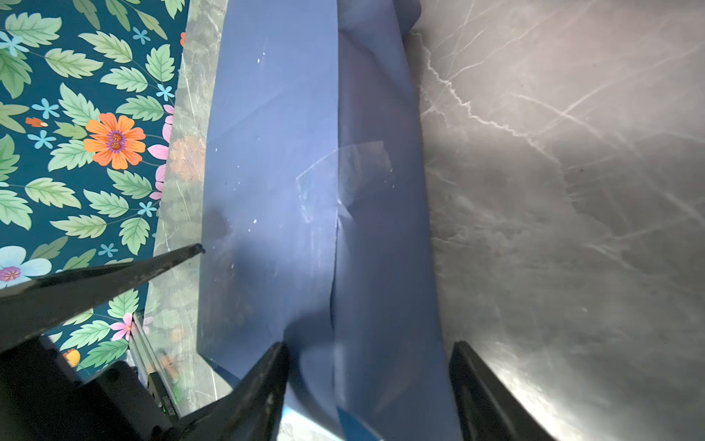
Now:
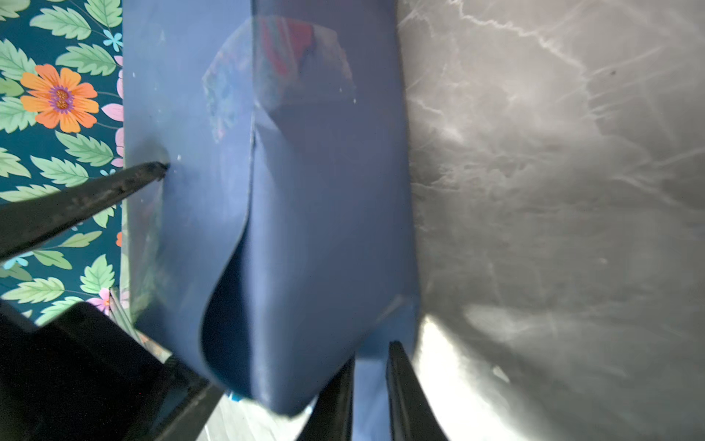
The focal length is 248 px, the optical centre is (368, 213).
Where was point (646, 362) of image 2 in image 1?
[622, 392]
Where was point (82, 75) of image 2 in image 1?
[135, 121]
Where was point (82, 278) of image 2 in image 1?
[110, 302]
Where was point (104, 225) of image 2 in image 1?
[135, 252]
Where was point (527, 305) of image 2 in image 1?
[527, 343]
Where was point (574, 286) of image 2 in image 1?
[564, 329]
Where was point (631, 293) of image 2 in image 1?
[606, 335]
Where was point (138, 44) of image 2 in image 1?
[226, 130]
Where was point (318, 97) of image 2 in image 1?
[372, 188]
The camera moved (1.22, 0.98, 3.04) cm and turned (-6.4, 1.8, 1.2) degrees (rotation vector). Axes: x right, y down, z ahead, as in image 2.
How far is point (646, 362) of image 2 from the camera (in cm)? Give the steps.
In image 1: (622, 392)
Lens distortion: small, but non-square pixels can throw off triangulation
Depth by eye ≈ 7.3 cm
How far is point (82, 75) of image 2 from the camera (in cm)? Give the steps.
In image 1: (135, 121)
Lens distortion: small, but non-square pixels can throw off triangulation
Depth by eye ≈ 46.6 cm
